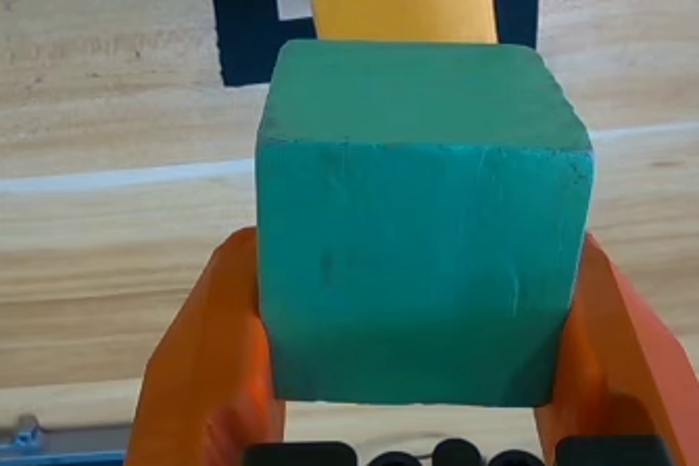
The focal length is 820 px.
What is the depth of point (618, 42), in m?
0.264
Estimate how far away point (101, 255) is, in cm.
29.8
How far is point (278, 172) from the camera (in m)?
0.097
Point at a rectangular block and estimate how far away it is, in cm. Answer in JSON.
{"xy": [424, 170], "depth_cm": 9.7}
